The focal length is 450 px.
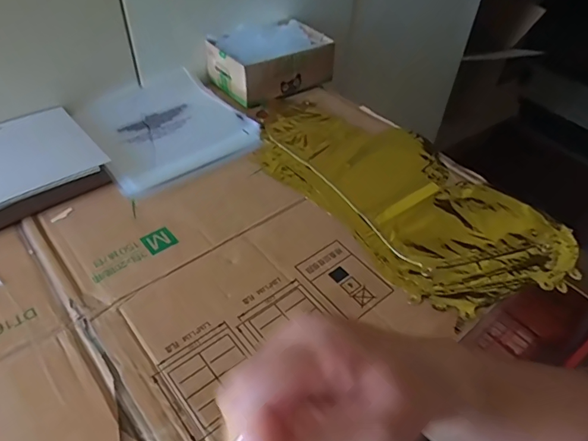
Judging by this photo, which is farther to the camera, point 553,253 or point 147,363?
point 553,253

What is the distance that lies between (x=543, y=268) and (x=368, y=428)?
0.427m

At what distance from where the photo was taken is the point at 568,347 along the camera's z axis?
0.898 m

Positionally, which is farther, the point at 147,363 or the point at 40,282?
the point at 40,282

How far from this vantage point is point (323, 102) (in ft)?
2.498

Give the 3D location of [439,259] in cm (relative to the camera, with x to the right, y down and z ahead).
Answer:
(16.7, 4.5, 51.1)

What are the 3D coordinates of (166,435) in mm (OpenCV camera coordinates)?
(-106, 178, 368)

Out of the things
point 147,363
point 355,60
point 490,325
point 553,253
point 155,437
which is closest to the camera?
point 155,437

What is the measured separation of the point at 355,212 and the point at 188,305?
0.760ft

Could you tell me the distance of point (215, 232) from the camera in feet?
1.724

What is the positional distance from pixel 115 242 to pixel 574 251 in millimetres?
545

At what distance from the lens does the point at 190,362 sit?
412 mm

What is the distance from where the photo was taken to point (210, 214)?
545 mm

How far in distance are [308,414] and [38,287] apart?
0.399m

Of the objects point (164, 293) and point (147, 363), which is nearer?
point (147, 363)

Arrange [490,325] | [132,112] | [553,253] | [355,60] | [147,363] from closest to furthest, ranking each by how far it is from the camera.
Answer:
[147,363], [553,253], [132,112], [490,325], [355,60]

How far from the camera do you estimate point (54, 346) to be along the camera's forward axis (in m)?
0.416

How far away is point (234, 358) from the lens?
0.418 metres

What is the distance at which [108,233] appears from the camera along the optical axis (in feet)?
1.702

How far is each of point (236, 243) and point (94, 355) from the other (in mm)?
184

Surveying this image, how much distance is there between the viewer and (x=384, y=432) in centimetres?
17.6

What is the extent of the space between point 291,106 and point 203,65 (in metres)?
0.184

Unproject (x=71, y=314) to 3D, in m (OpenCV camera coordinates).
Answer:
(-0.221, 0.093, 0.441)
